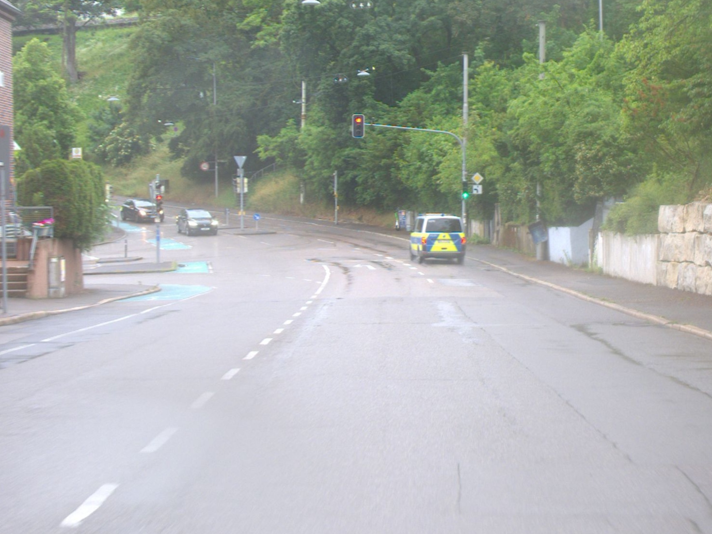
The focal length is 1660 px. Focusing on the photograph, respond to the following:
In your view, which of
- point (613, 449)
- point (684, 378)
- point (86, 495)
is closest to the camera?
point (86, 495)

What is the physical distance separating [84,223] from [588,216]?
21.8m

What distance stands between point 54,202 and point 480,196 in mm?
31847

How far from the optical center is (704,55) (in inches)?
1478

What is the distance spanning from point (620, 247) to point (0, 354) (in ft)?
109

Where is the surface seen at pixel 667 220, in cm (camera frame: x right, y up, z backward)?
(814, 122, -4339)

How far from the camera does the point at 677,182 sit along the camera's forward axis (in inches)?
1891

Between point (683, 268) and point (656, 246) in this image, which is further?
point (656, 246)

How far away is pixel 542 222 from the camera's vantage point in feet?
234

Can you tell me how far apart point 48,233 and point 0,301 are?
40.5 ft

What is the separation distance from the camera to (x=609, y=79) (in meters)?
61.1

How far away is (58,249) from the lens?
144 feet

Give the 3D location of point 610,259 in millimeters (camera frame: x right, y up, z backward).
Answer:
(8394, 264, -54823)

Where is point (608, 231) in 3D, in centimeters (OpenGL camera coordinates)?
(845, 117, -5567)

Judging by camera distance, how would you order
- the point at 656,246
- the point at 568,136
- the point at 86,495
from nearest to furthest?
the point at 86,495 < the point at 656,246 < the point at 568,136

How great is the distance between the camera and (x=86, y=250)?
158 feet

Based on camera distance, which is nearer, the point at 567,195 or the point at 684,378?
the point at 684,378

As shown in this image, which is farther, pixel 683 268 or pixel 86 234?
pixel 86 234

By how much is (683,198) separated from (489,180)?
106 feet

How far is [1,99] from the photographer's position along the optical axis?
48931mm

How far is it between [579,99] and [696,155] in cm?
1064

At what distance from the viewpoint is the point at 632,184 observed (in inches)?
2227

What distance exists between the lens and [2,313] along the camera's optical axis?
32.4 m
